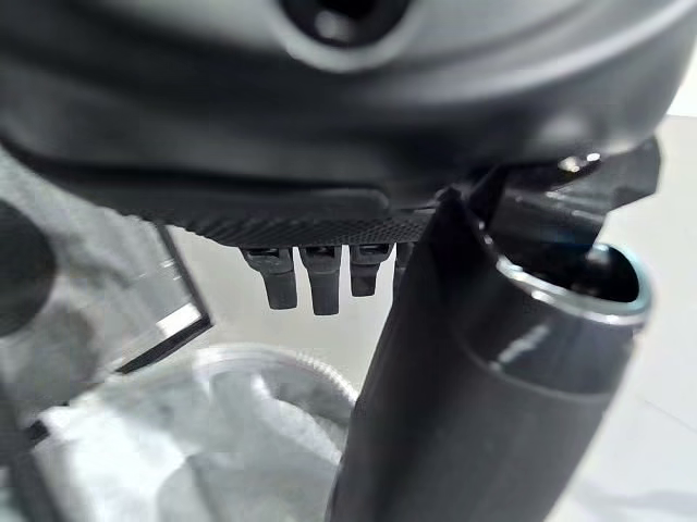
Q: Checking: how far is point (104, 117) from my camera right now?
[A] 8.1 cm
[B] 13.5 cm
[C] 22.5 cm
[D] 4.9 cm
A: D
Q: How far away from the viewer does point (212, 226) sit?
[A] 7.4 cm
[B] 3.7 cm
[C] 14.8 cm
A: A
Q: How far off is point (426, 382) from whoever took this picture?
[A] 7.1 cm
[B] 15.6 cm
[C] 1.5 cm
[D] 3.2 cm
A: A
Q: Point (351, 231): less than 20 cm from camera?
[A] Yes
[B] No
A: A
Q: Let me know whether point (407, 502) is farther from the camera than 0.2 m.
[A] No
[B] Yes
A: A
